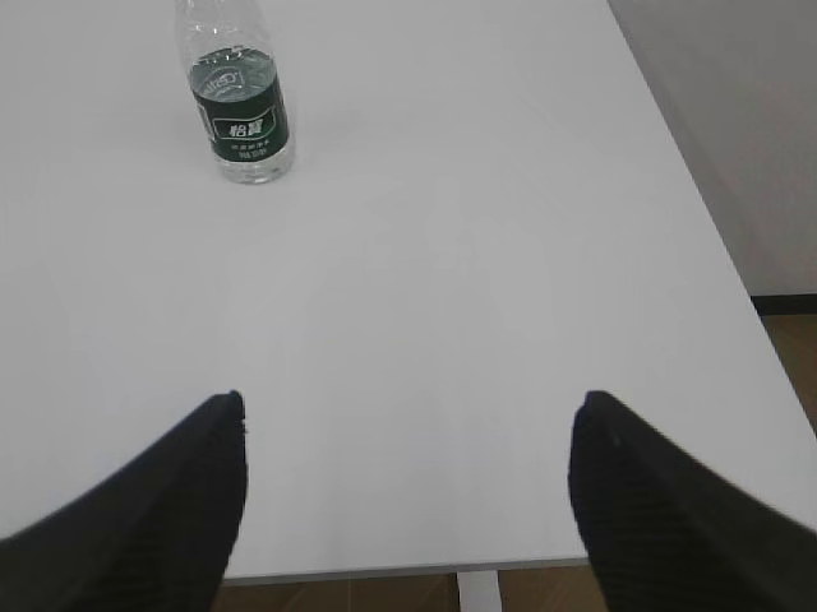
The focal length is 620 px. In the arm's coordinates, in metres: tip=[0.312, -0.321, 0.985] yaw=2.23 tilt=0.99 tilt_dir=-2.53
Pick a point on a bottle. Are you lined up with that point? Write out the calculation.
Bottle: at (222, 37)
Spot straight below the gripper: (364, 581)
Error right in the image ≈ -0.097 m
Error up in the image ≈ 0.295 m
Image right, in the arm's axes = (cos(yaw), sin(yaw)) = (cos(2.23), sin(2.23)) = (-0.612, 0.790)
Image up, in the arm's axes = (-sin(yaw), cos(yaw)) = (-0.790, -0.612)
Move = error right · image right + error up · image up = -0.097 · (-0.612, 0.790) + 0.295 · (-0.790, -0.612) = (-0.174, -0.257) m
New position = tip + move = (0.312, -0.321) + (-0.174, -0.257) = (0.138, -0.578) m
Length of the move = √((-0.174)² + (-0.257)²) = 0.310 m
Lined up (within 0.02 m)? 0.310 ≥ 0.02, so no
